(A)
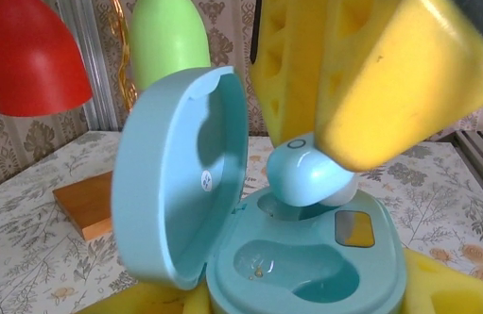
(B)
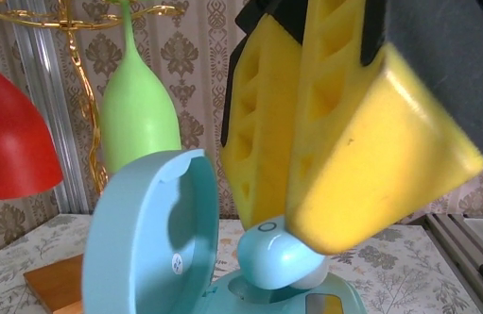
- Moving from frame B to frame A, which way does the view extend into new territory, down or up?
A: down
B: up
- A
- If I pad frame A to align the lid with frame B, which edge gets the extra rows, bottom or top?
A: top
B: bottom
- A
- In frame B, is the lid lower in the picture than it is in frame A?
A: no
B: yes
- B
